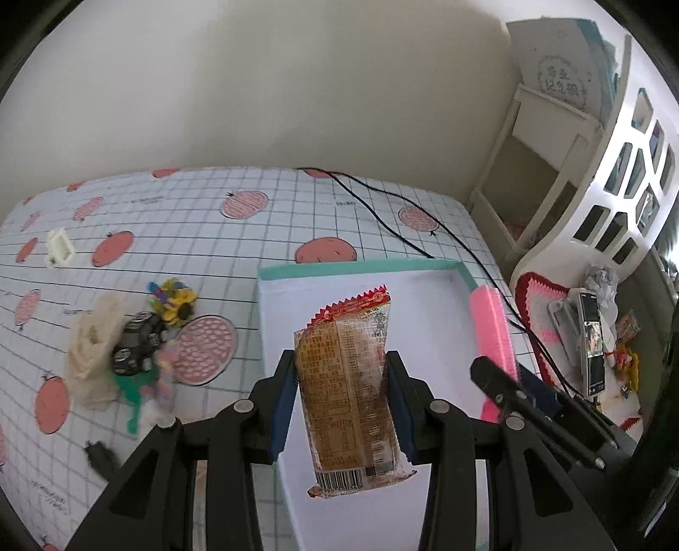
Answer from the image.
Input: How far does point (316, 119) lie from the point of view of this shot? Measure in inches.
Output: 16.1
Input: Range to the snack packet near (348, 394)? Measure in inches.
Output: 3.8
Input: Can you measure the dark toy car near (136, 345) to the pomegranate tablecloth near (263, 237)? Measure in inches.
Output: 7.6
Input: how far behind the dark toy car near (136, 345), depth-wise, is the tray near (271, 322)? Measure in inches.
Output: 3.1
Input: How far off is the snack packet near (348, 394) from the tray near (271, 322)? Measure in inches.
Output: 5.8
